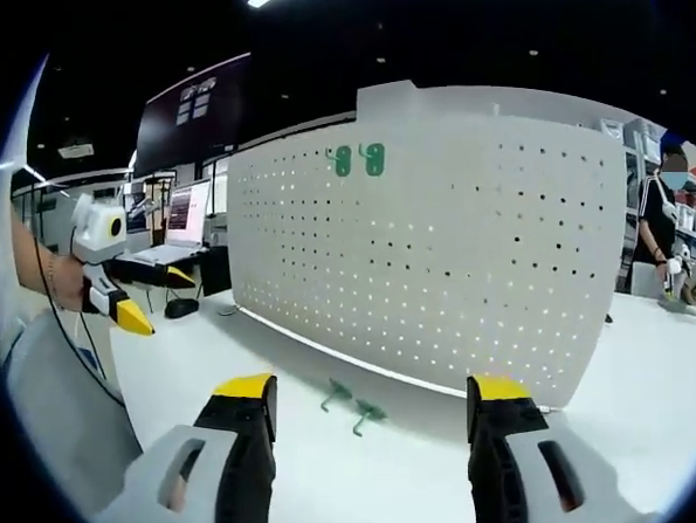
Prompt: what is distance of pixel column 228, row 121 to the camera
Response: The z-distance from the camera to pixel column 228, row 121 is 59.2cm.

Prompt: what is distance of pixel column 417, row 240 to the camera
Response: The z-distance from the camera to pixel column 417, row 240 is 29.3cm.

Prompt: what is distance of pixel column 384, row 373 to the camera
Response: The z-distance from the camera to pixel column 384, row 373 is 35.8cm.

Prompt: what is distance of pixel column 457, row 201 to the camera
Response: The z-distance from the camera to pixel column 457, row 201 is 25.5cm.

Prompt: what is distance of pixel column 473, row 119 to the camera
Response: The z-distance from the camera to pixel column 473, row 119 is 22.3cm.

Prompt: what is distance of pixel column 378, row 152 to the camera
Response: The z-distance from the camera to pixel column 378, row 152 is 29.9cm.

